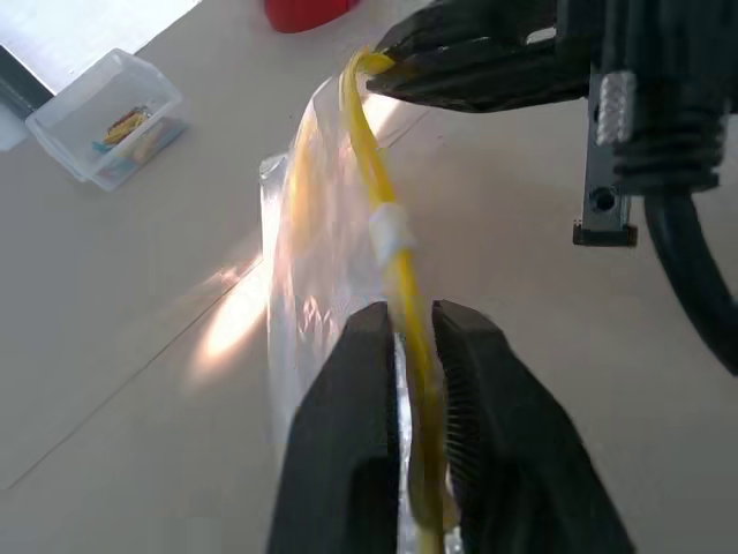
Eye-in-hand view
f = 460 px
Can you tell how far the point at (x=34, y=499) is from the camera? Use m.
0.224 meters.
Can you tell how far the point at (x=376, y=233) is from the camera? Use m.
0.101 meters.
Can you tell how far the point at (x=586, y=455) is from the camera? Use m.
0.062 meters.
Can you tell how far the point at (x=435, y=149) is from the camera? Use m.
0.258 meters.
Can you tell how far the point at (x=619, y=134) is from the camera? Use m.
0.086 meters.
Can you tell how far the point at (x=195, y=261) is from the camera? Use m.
0.279 meters.
